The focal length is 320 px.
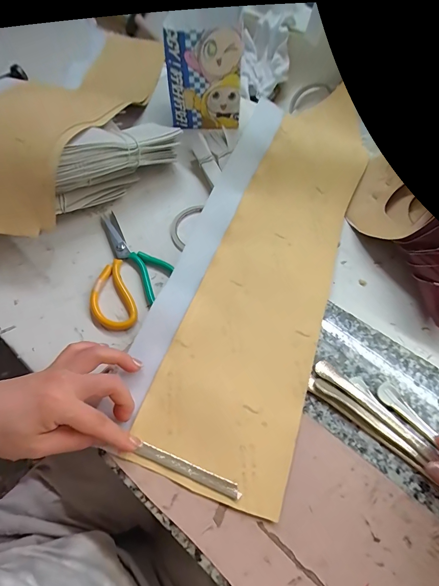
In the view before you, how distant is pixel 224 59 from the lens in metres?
0.504

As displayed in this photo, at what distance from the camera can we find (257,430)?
0.300m

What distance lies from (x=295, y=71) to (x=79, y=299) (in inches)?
25.70

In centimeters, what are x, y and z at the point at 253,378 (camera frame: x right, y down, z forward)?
(3.6, 8.8, 32.8)

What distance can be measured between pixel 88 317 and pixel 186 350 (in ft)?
0.467

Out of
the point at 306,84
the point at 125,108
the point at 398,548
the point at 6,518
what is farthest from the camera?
the point at 306,84

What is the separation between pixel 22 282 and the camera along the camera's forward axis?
430 mm

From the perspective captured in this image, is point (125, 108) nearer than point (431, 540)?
No

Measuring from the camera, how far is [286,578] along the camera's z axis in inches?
9.76

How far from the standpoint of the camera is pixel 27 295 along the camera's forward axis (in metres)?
0.417

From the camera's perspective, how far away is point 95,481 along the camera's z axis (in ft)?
1.244

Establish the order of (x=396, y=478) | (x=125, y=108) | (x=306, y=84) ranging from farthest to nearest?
(x=306, y=84) → (x=125, y=108) → (x=396, y=478)

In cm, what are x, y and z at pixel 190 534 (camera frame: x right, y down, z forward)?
(-2.4, 20.0, 26.2)

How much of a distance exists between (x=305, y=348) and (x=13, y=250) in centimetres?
41.5

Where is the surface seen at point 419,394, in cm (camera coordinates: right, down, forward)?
(20.2, 10.2, 32.1)

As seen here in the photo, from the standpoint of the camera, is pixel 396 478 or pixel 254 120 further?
pixel 254 120

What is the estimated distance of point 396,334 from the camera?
0.382 m

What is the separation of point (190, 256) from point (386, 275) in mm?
265

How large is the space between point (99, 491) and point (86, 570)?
78 millimetres

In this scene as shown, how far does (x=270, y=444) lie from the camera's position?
292mm

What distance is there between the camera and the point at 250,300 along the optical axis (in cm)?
37.8

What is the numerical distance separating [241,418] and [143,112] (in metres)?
0.615
